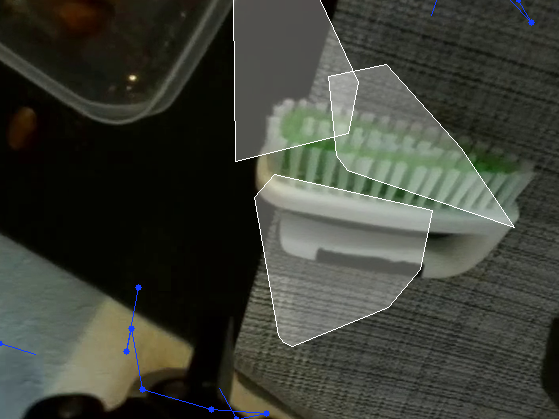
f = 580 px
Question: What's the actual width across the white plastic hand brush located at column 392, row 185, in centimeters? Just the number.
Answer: 5.8

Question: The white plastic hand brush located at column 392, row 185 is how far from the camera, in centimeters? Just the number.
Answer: 21.6

